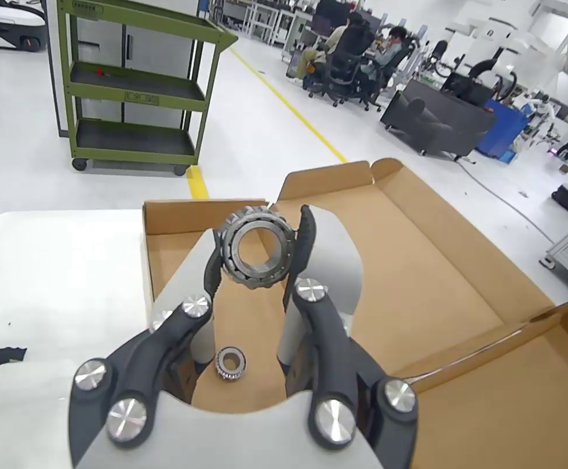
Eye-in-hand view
the spot at pixel (423, 364) or the spot at pixel (26, 120) nearer to camera -> the spot at pixel (423, 364)
the spot at pixel (83, 141) or the spot at pixel (228, 120) nearer to camera -> the spot at pixel (83, 141)
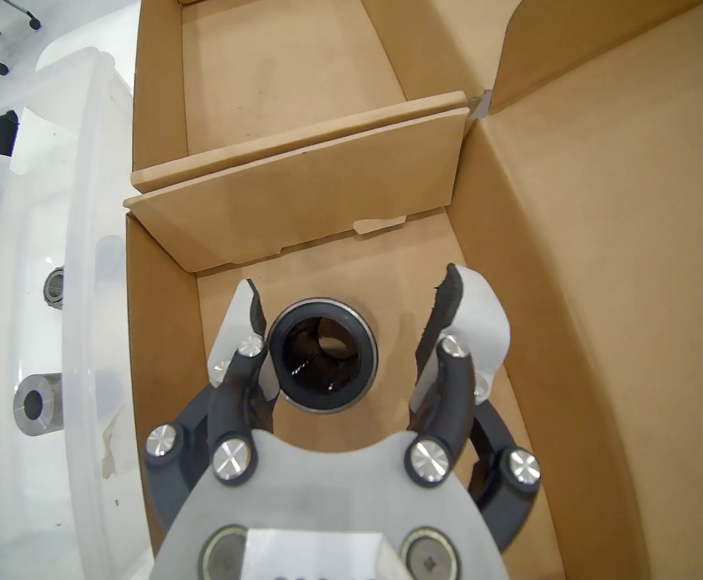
the spot at pixel (190, 465) or the spot at pixel (561, 70) nearer to camera -> the spot at pixel (190, 465)
the spot at pixel (160, 196) or the spot at pixel (403, 216) nearer to camera -> the spot at pixel (160, 196)
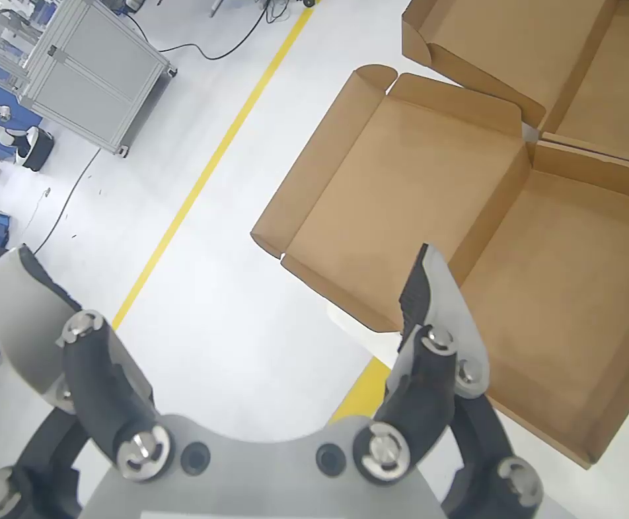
the spot at pixel (100, 105) or the spot at pixel (14, 120) nearer to camera -> the spot at pixel (100, 105)
the spot at pixel (141, 282) or the spot at pixel (526, 313) nearer to camera -> the spot at pixel (526, 313)
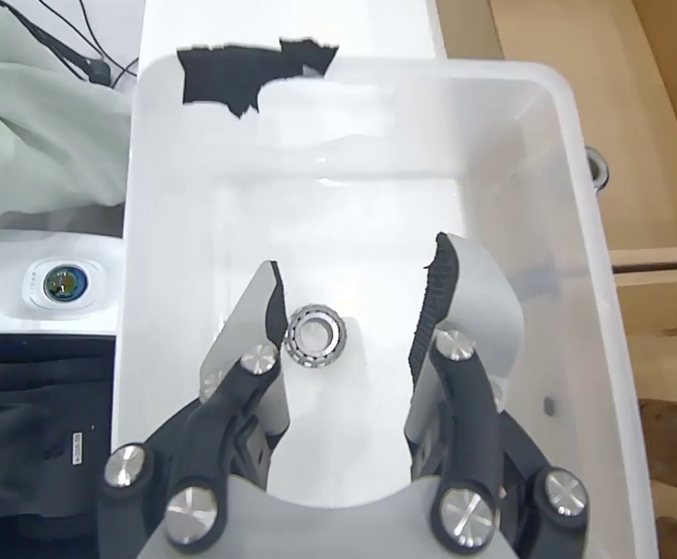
the spot at pixel (452, 331) or the spot at pixel (186, 261) nearer to camera -> the spot at pixel (452, 331)
the spot at pixel (129, 396) or the spot at pixel (518, 295) nearer to camera -> the spot at pixel (129, 396)
